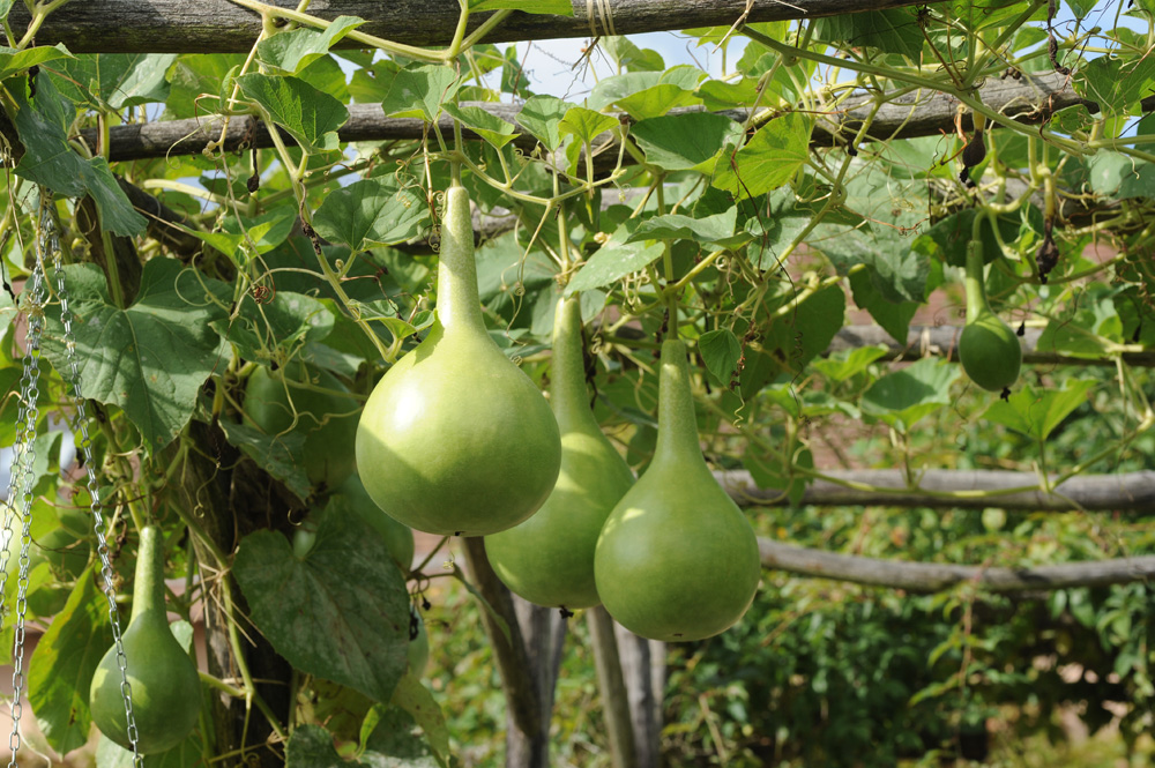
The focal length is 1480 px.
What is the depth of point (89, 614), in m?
1.666
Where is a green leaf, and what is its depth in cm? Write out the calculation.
Pixel: (330, 603)
Endpoints: (256, 531), (402, 672)
Size in pixels = sqrt((402 - 256)^2 + (672 - 531)^2) = 203 px
True size: about 22.4 cm
Distance from the camera = focal length * true size / size in pixels = 1480 * 22.4 / 203 = 163.3 cm
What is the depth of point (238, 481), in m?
1.714
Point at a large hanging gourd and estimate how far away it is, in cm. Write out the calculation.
Pixel: (457, 417)
Endpoints: (454, 185), (461, 535)
Size in pixels = sqrt((461 - 454)^2 + (535 - 185)^2) = 350 px
True size: about 28.6 cm
Distance from the camera = focal length * true size / size in pixels = 1480 * 28.6 / 350 = 120.9 cm
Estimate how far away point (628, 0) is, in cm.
128.0
